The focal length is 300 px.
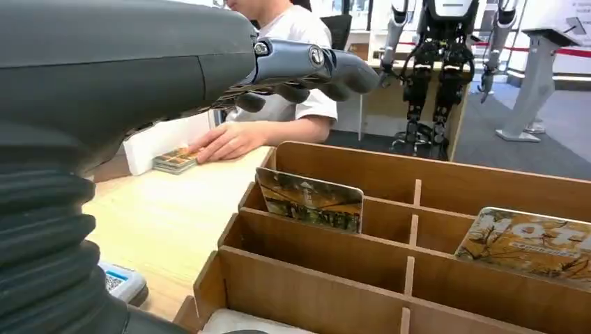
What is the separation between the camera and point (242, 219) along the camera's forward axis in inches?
6.65

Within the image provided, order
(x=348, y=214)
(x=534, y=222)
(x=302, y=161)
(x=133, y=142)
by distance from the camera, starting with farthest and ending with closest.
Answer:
(x=133, y=142) → (x=302, y=161) → (x=348, y=214) → (x=534, y=222)

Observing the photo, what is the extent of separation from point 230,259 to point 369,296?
0.069 meters

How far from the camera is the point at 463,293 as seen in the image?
0.135 metres

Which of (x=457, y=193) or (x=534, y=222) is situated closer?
(x=534, y=222)

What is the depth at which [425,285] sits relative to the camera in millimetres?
141

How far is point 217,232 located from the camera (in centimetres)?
32.0

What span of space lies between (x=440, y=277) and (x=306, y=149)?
0.337 feet

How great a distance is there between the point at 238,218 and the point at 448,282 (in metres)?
0.110

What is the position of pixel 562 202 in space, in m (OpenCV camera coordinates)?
(0.132, 0.015, 0.151)

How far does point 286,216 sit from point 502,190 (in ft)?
0.380

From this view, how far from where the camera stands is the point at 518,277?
122 mm

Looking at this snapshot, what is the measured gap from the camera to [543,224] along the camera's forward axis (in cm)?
10.0

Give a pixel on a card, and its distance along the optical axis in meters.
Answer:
(310, 199), 0.141 meters

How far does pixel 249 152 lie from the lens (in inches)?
22.09

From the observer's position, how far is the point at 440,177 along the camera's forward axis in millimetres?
168

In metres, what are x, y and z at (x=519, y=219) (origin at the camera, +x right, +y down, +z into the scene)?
(0.074, 0.016, 0.102)

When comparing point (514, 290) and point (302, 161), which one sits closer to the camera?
point (514, 290)
